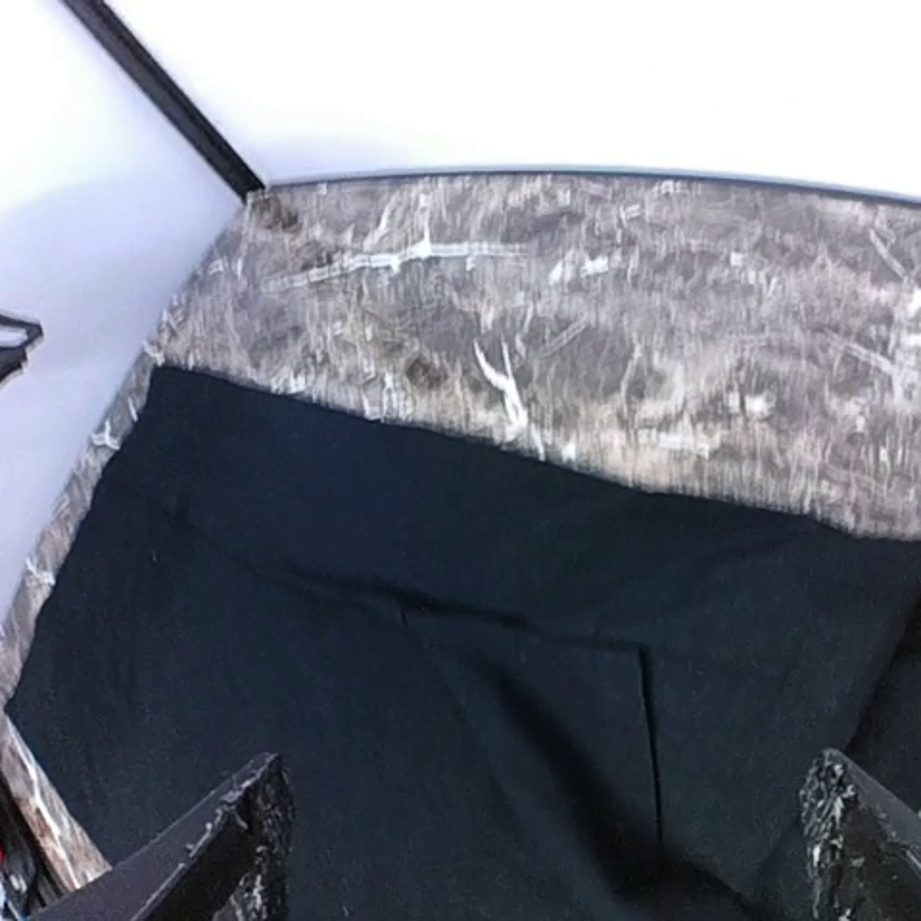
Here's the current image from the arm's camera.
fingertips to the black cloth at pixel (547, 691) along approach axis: 164 millimetres
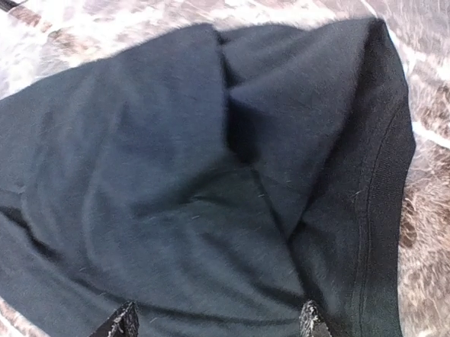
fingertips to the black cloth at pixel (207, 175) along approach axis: 68 millimetres
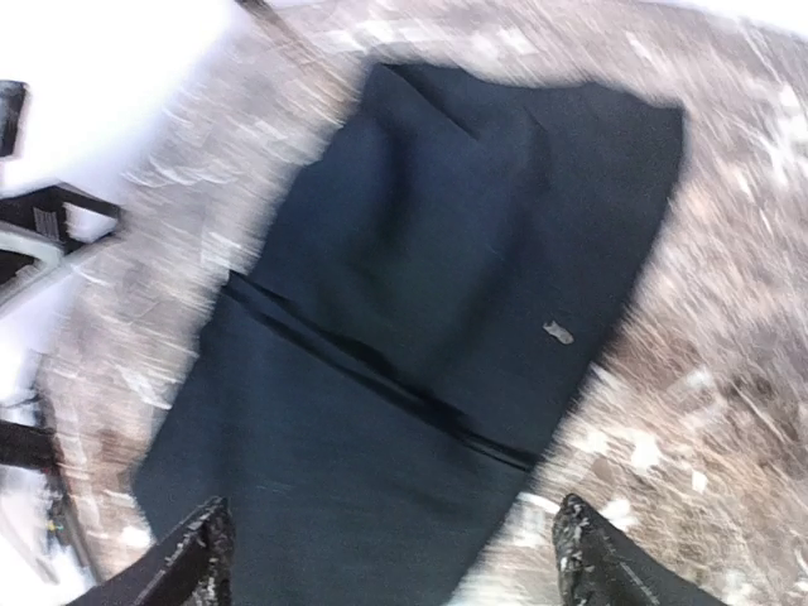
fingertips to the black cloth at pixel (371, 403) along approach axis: 130 millimetres
